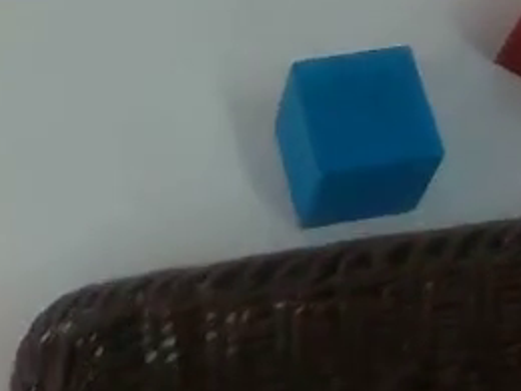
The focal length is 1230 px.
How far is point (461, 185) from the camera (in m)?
0.504
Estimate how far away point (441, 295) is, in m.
0.423
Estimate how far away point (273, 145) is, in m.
0.505
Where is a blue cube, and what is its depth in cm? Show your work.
Position in the image: (357, 133)
Edges: (346, 55), (371, 216)
Size in pixels = sqrt((371 - 346)^2 + (216 - 55)^2) = 163 px
Actual size ≈ 6.4 cm
Depth = focal length * actual size / size in pixels = 1230 * 6.4 / 163 = 48.3 cm
